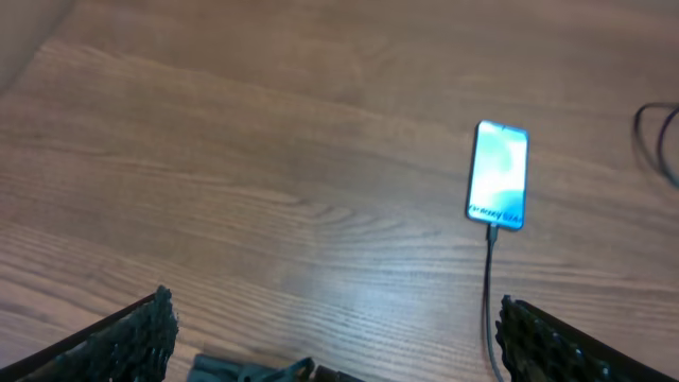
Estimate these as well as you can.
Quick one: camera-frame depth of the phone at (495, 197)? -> Seen from the camera, the phone at (495, 197) lies at a depth of 46.7 cm.
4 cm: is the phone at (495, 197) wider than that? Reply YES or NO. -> YES.
